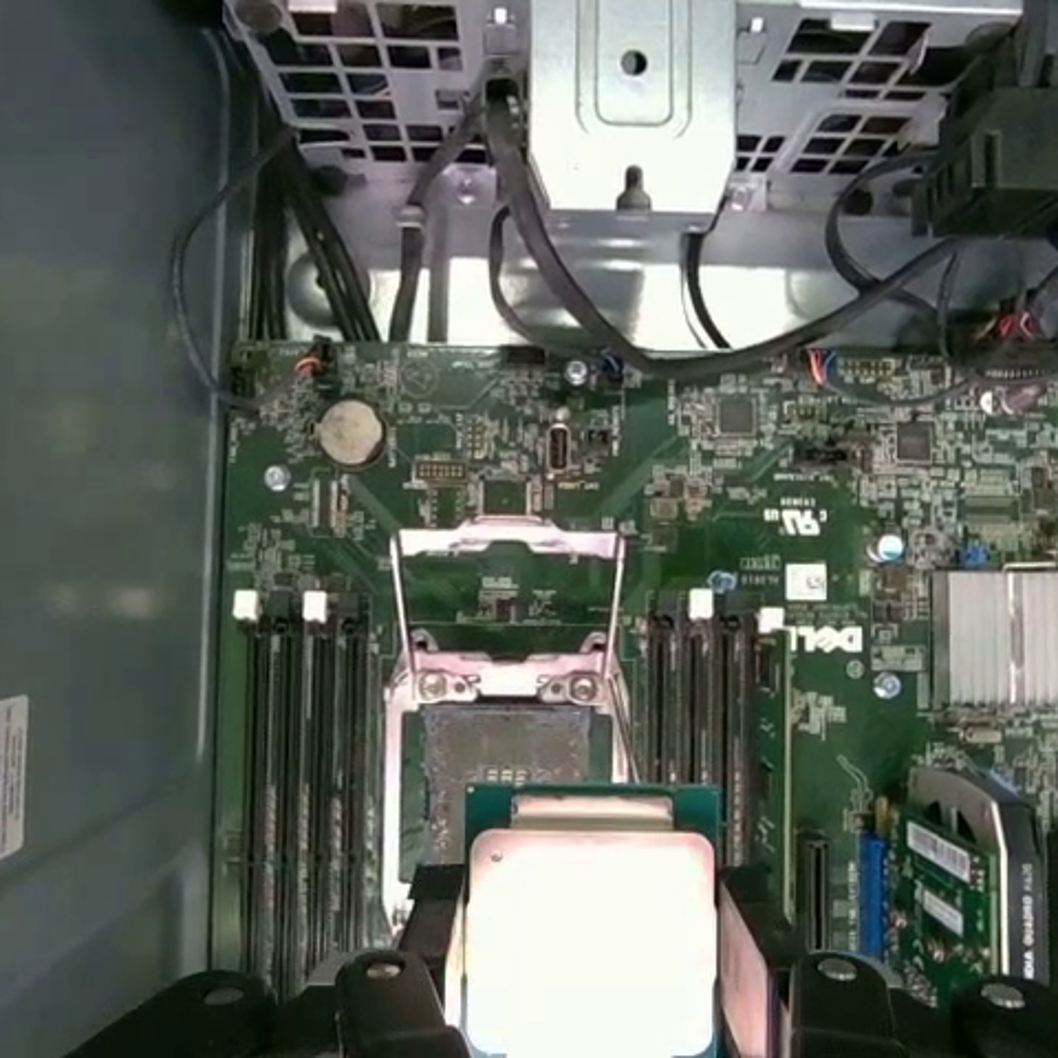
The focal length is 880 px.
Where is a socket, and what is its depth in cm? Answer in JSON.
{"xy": [503, 752], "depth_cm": 27.1}
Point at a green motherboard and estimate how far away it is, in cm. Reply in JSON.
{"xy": [810, 508], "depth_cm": 28.1}
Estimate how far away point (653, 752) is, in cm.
27.1
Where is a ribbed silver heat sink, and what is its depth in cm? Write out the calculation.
Position in the image: (1008, 640)
Edge pixels: (1010, 571), (1010, 704)
Span in the image = 704 - 571 = 133 px
Actual span ≈ 4.1 cm
Distance = focal length * actual span / span in the image = 880 * 4.1 / 133 = 27.1 cm
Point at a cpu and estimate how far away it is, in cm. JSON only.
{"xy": [587, 929], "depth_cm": 14.6}
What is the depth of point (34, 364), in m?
0.163
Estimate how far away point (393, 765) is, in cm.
27.1
